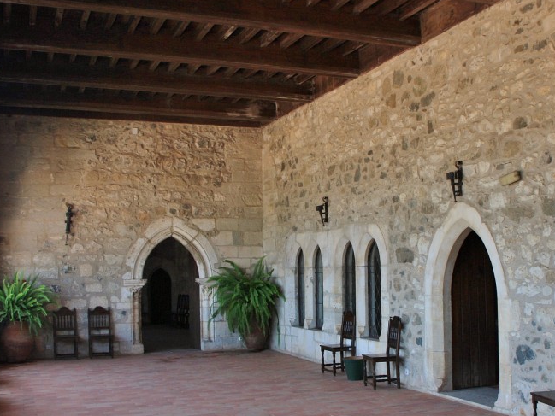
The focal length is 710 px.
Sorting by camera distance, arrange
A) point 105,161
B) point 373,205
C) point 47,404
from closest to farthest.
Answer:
point 47,404
point 373,205
point 105,161

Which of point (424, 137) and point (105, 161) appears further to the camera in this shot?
point (105, 161)

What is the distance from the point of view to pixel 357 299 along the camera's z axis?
29.2 feet

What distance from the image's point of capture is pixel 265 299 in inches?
444

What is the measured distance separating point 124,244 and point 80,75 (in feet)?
11.1

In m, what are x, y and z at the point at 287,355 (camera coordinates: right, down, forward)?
(0.16, 2.26, 10.86)

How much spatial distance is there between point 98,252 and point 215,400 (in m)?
4.93

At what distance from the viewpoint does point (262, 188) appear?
12.4m

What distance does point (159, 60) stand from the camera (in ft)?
26.4

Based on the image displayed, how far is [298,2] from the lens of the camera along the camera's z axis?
279 inches

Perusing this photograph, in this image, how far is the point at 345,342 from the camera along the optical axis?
30.7 feet

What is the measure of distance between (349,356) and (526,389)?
10.4 ft

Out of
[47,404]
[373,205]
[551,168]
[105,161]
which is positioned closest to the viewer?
[551,168]

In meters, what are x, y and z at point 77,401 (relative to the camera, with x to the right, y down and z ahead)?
(-2.04, 1.98, 7.32)

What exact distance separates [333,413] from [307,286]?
4155mm

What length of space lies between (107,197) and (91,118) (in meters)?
1.29

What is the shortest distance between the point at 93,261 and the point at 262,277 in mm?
2704

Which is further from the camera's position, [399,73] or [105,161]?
[105,161]

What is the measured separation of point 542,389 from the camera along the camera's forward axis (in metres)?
5.73

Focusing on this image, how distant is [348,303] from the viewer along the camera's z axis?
9572 millimetres

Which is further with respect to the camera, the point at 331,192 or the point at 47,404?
the point at 331,192

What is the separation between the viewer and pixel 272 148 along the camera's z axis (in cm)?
1200

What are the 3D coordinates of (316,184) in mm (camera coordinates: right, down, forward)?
(564, -341, 10175)
